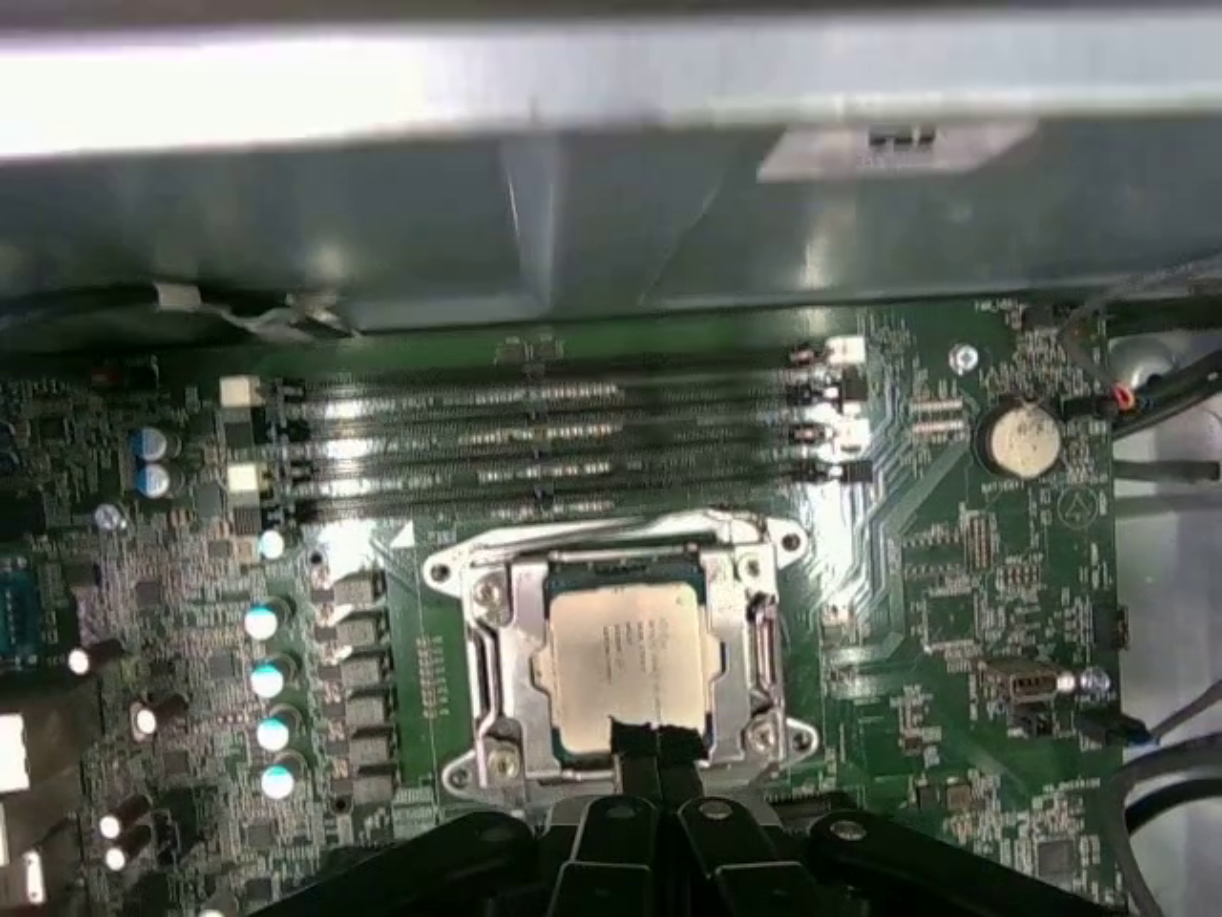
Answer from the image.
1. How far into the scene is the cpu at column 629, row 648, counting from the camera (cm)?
20.0
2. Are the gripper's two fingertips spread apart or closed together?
The two fingertips are closed together.
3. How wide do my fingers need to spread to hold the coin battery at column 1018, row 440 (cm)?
2.5
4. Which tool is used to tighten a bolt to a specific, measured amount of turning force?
A torque wrench
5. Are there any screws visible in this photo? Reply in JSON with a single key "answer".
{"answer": "yes"}
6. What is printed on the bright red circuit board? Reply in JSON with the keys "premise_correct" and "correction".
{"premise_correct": false, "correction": "The circuit board is green, not red."}
